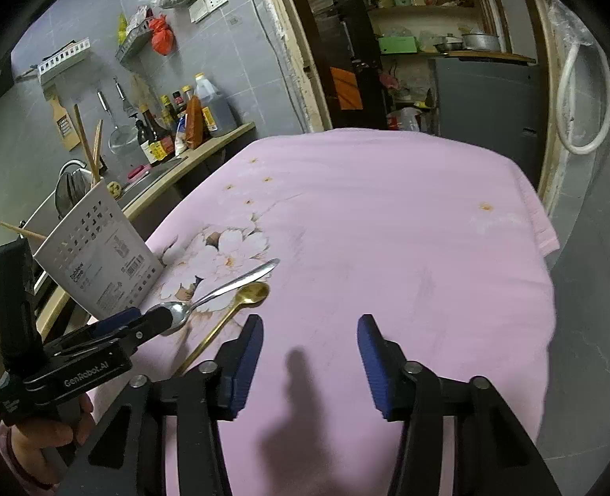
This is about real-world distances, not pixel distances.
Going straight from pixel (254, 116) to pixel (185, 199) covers five hundred seventeen millimetres.
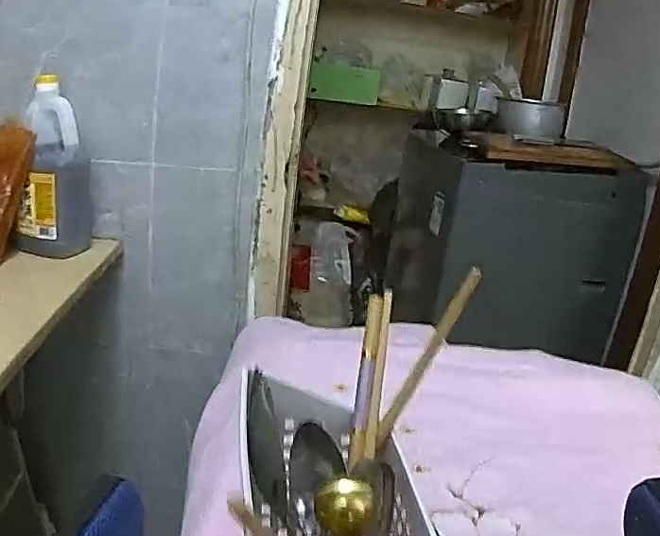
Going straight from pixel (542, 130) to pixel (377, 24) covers eight hundred seventy-one millimetres.
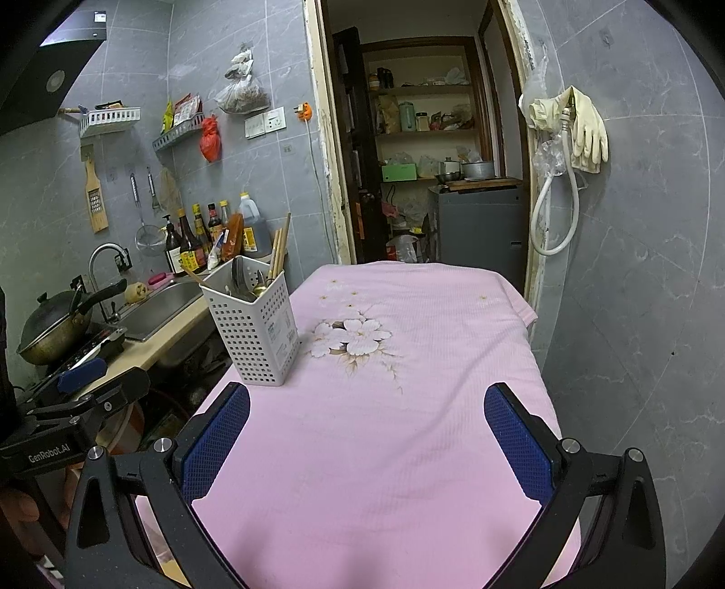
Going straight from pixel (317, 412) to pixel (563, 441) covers three hundred ten millimetres.
